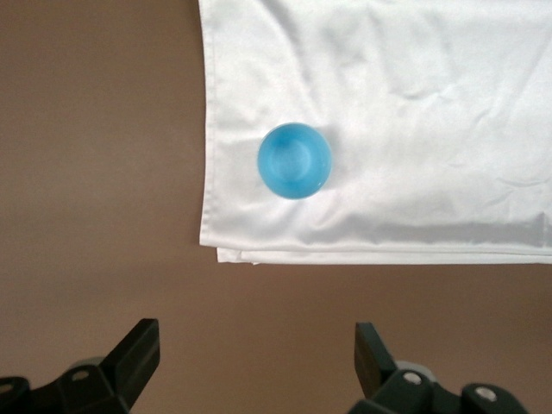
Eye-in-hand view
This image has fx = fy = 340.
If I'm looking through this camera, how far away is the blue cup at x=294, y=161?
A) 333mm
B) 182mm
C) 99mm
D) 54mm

A

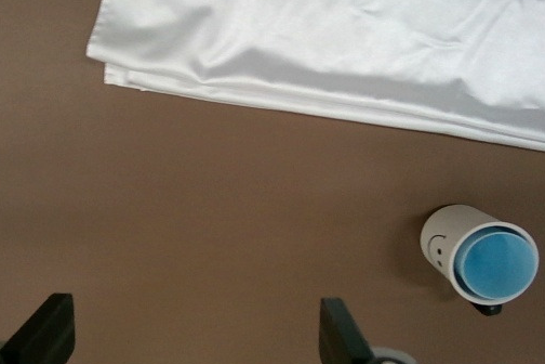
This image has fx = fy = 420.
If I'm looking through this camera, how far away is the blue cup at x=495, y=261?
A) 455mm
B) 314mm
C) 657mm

A

